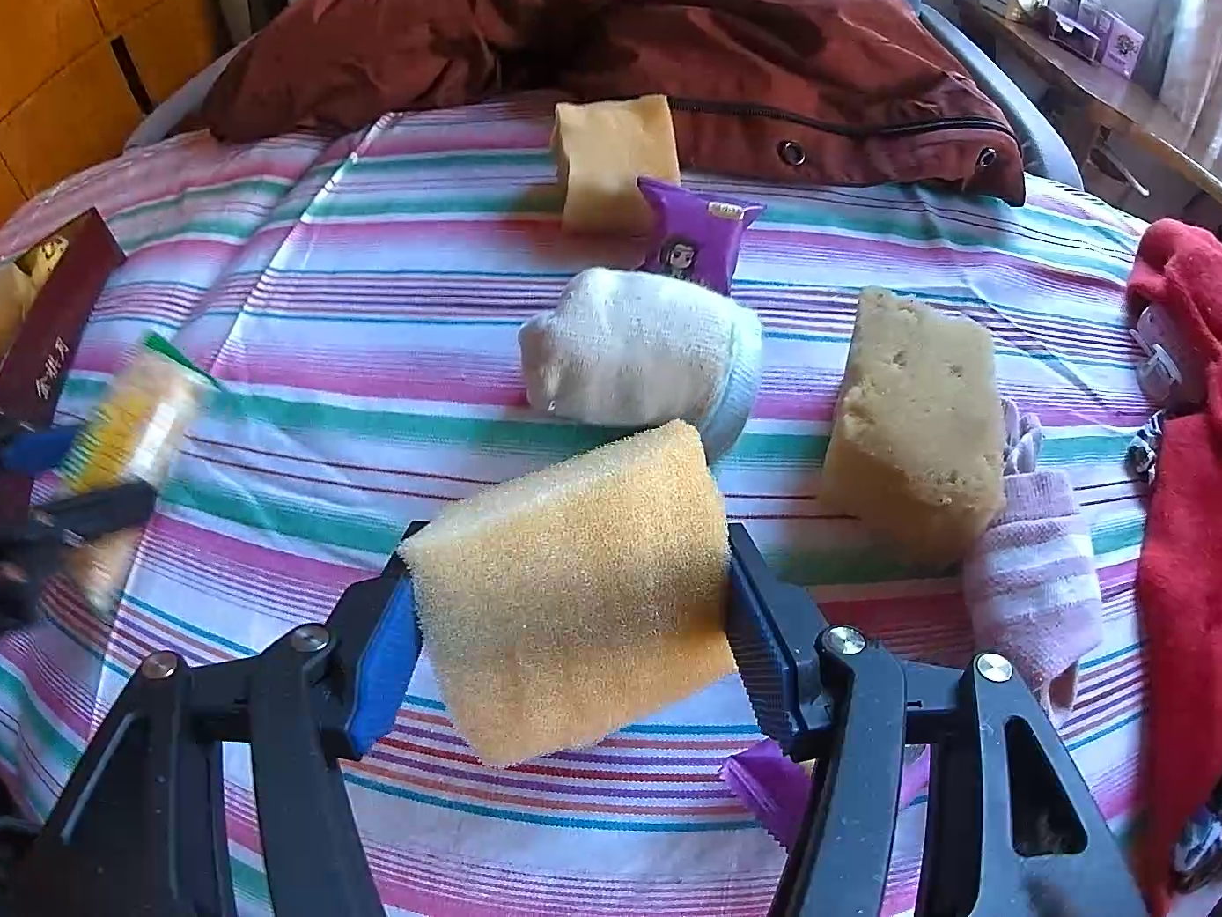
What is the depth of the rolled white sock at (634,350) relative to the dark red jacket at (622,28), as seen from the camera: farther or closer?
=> closer
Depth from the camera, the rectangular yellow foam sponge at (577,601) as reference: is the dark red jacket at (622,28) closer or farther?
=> farther
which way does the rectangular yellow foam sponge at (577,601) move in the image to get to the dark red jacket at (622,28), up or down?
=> up
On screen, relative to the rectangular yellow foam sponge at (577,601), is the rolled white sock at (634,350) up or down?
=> up
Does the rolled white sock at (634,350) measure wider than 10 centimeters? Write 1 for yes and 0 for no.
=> 0
